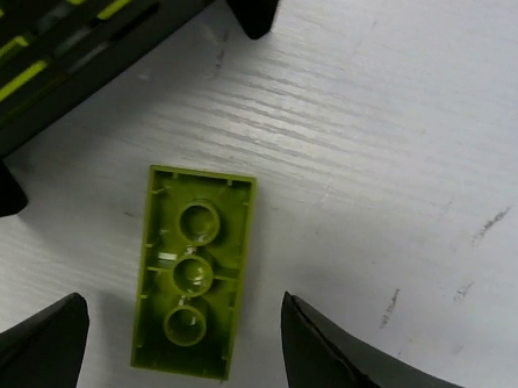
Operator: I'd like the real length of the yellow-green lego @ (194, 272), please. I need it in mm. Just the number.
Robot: 69
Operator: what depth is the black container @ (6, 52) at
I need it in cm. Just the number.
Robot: 8.1
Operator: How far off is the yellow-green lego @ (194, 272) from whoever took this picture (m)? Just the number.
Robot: 0.153
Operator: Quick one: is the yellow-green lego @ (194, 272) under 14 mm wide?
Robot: no
